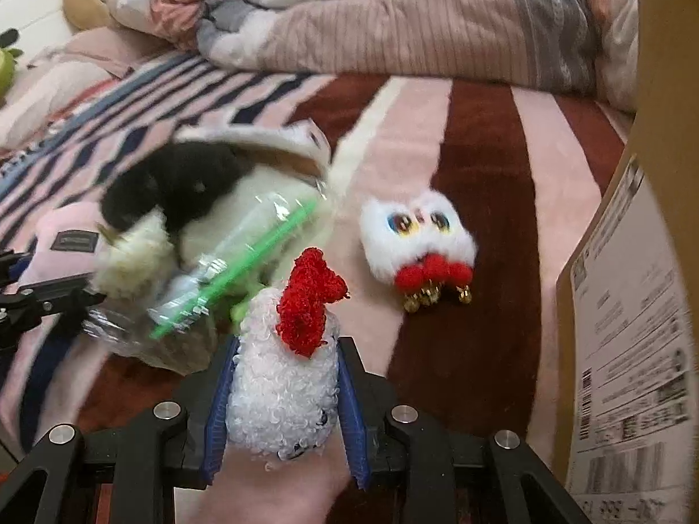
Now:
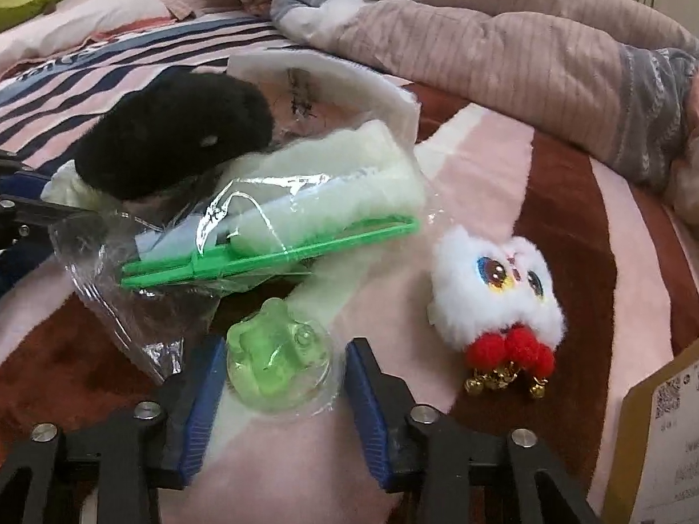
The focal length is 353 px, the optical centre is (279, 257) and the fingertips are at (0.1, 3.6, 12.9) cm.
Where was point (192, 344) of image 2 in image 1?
[213, 352]
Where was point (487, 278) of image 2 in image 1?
[396, 229]
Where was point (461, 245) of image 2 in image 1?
[373, 211]
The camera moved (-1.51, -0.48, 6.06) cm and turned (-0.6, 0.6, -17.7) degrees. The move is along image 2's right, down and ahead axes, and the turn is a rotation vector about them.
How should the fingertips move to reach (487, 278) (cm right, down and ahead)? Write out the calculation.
Match in image 1: (396, 229)
Lens distortion: too large to triangulate
Estimated depth ≈ 10.7 cm
Right of the camera ≈ 7.2 cm
Down from the camera ≈ 0.7 cm
From the fingertips = (right, down, depth) − fingertips = (7.2, 0.7, 10.7) − (0.1, 3.6, 12.9) = (7.1, -2.9, -2.2) cm
Would closing now pinch that exact spot? no
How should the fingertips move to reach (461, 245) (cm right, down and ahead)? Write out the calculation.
Match in image 1: (373, 211)
Lens distortion: too large to triangulate
Estimated depth ≈ 11.8 cm
Right of the camera ≈ 6.7 cm
Down from the camera ≈ -0.5 cm
From the fingertips = (right, down, depth) − fingertips = (6.7, -0.5, 11.8) − (0.1, 3.6, 12.9) = (6.6, -4.1, -1.1) cm
Would closing now pinch that exact spot? no
